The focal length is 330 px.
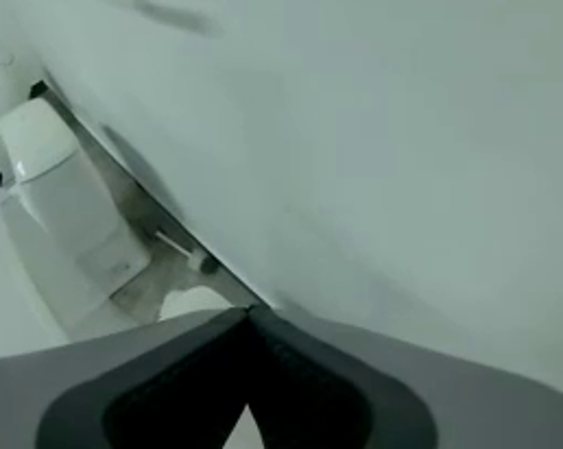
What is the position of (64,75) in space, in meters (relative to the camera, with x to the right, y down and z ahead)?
(-0.873, -0.568, 1.063)

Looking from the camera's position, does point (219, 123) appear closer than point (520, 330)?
No

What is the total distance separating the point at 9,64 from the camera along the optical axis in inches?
45.26

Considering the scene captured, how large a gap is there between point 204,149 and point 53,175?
1.435ft

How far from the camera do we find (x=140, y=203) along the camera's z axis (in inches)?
51.92

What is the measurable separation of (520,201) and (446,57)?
106mm

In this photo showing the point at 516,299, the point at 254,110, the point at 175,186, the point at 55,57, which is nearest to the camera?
the point at 516,299

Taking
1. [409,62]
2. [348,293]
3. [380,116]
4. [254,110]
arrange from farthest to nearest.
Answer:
[348,293]
[254,110]
[380,116]
[409,62]

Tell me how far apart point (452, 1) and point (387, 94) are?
3.08 inches

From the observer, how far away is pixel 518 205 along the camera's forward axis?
0.199 meters

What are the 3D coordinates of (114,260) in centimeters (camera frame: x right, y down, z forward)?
(-55.4, 13.8, 104.7)

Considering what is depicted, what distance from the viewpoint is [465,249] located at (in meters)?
0.263

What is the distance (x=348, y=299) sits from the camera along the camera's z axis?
1.718ft

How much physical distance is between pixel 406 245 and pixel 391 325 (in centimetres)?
20.9

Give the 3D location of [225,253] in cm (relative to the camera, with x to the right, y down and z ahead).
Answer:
(-15.8, 8.7, 95.4)

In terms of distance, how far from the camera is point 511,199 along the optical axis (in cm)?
19.9

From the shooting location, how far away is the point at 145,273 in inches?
46.32

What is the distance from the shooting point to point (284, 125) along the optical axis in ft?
1.015

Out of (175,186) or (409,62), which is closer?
(409,62)

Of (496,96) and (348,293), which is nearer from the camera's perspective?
(496,96)

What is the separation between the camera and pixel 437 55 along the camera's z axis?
0.531 feet

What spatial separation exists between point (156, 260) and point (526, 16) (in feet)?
4.084

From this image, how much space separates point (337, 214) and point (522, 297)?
0.194 metres
